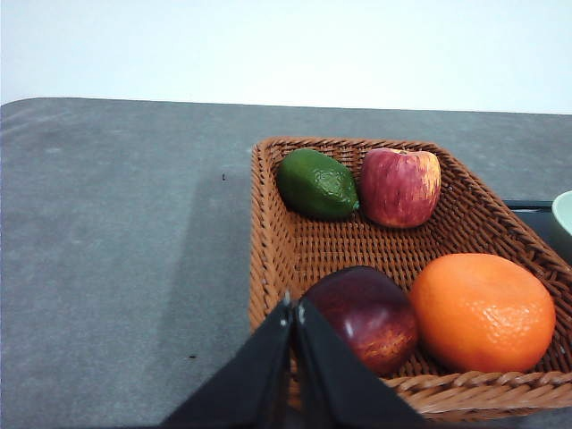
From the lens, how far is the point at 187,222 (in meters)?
0.385

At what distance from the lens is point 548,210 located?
1.451 ft

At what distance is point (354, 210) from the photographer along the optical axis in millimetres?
357

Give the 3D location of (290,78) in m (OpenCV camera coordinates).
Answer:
(-0.011, -0.230, 0.689)

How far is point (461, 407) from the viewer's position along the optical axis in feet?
0.554

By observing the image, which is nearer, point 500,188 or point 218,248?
point 218,248

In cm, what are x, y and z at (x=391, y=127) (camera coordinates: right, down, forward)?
(15.3, -14.0, 65.8)

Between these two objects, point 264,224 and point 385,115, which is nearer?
point 264,224

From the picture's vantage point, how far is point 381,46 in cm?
67.2

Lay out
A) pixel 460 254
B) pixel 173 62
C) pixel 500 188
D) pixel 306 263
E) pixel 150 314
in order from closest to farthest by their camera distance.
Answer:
pixel 460 254, pixel 150 314, pixel 306 263, pixel 500 188, pixel 173 62

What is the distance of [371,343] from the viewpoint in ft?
0.648

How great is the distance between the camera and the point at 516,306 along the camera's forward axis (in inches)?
8.37

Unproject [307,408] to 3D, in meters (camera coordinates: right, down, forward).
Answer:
(0.002, 0.048, 0.101)

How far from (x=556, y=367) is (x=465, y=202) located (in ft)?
0.516

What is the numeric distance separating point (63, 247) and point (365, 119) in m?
0.502

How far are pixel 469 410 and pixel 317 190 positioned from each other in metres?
0.210

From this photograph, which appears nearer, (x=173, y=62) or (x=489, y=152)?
(x=489, y=152)

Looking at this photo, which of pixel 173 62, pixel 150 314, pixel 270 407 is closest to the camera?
pixel 270 407

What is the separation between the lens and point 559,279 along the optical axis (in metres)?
0.253

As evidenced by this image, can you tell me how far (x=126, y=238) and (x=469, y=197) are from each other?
29.9cm

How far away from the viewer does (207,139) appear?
1.844ft

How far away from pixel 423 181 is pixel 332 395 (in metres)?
0.287

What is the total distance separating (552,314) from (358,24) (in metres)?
0.560
